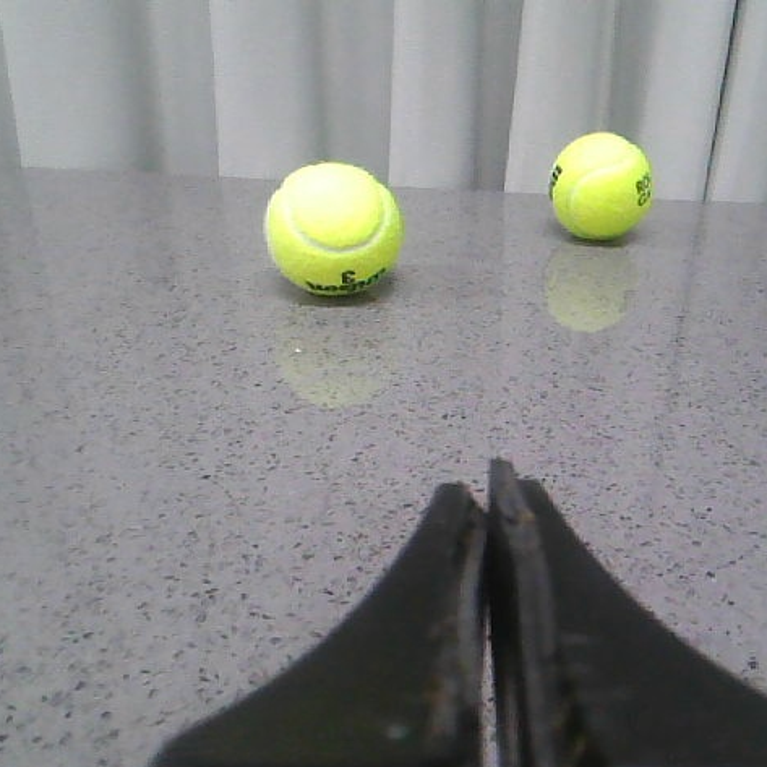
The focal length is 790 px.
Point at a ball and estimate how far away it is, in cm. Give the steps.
Pixel: (333, 226)
Edge pixels: (269, 249), (398, 206)
Apparent span = √((398 - 269)² + (249 - 206)²) = 136 px
Physical span ≈ 6.6 cm
Distance from the camera = focal length · physical span / apparent span = 790 · 6.6 / 136 = 38.3 cm
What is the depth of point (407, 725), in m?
0.061
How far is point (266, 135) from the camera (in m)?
0.625
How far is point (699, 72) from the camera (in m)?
0.602
